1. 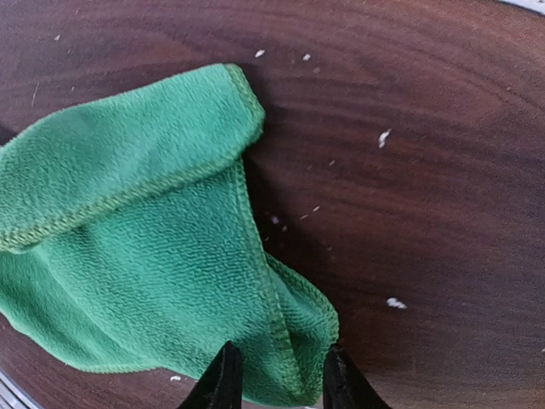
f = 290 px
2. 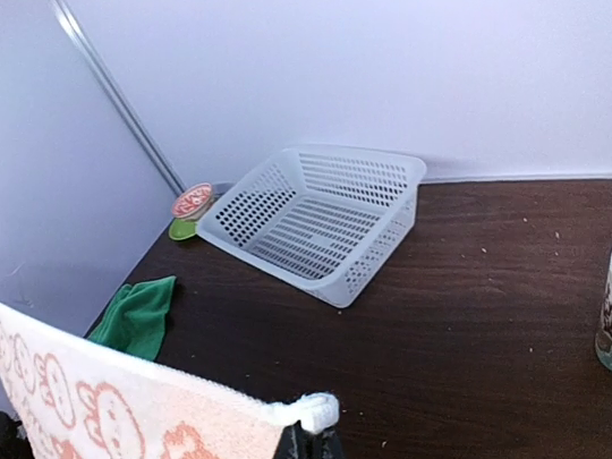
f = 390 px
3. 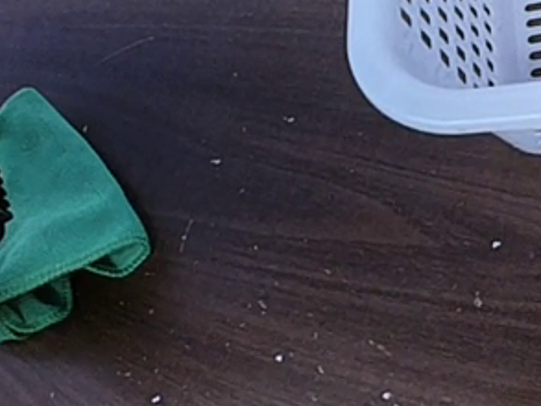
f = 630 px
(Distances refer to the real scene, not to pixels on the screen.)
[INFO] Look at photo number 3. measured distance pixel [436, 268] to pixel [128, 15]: 30.1 cm
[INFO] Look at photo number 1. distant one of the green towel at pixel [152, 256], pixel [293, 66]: pixel [293, 66]
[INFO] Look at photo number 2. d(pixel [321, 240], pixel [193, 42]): 46.9 cm
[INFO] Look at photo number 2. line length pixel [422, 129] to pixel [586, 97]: 28.6 cm
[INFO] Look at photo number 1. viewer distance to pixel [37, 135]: 8.3 cm
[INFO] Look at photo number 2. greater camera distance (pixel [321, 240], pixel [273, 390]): pixel [321, 240]
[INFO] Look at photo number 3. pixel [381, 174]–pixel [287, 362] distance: 9.8 cm
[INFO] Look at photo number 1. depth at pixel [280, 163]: 11.7 cm
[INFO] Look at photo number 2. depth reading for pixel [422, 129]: 62.6 cm
